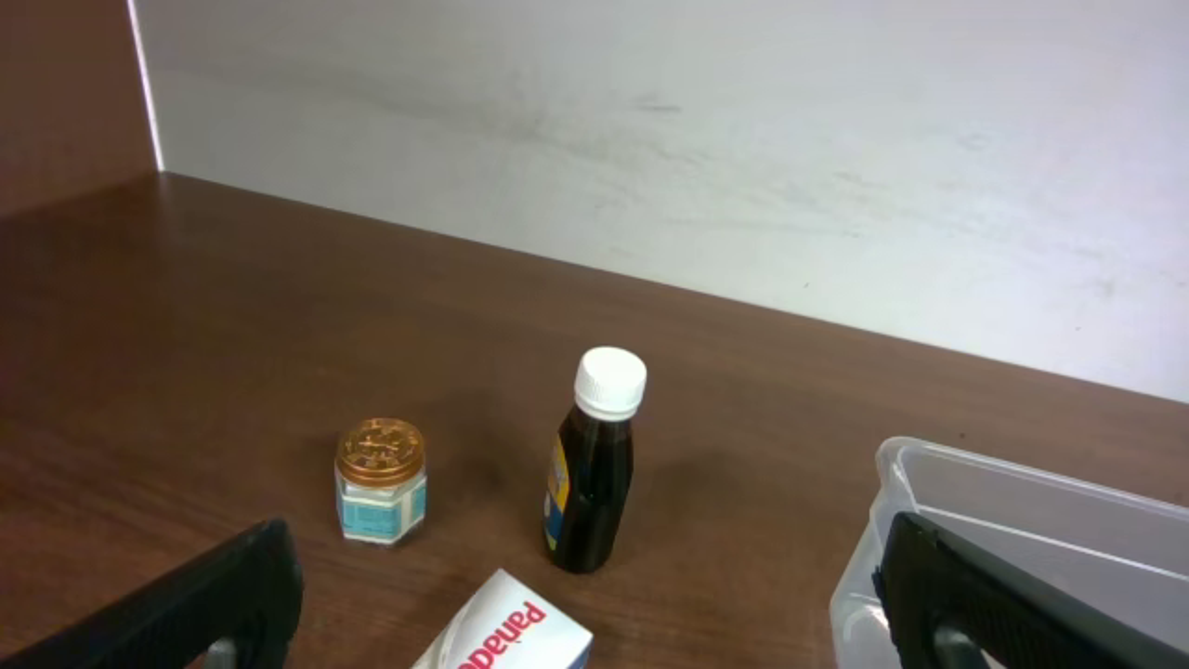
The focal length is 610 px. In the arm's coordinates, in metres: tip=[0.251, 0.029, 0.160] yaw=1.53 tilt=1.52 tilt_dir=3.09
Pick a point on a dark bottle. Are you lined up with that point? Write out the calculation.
Dark bottle: pixel (599, 463)
Going straight down, the gripper lands: below the image
Offset right in the image ≈ 0.019 m
Offset up in the image ≈ 0.139 m
Image right, in the arm's axes = (cos(yaw), sin(yaw)) = (cos(1.53), sin(1.53)) = (0.041, 0.999)
Image up, in the arm's axes = (-sin(yaw), cos(yaw)) = (-0.999, 0.041)
Move = offset right · image right + offset up · image up = 0.019 · (0.041, 0.999) + 0.139 · (-0.999, 0.041) = (-0.138, 0.025) m
Target = tip + move = (0.251, 0.029) + (-0.138, 0.025) = (0.113, 0.054) m
Length of the move = √((-0.138)² + 0.025²) = 0.140 m
Lined up (within 0.02 m)? 0.140 ≥ 0.02, so no
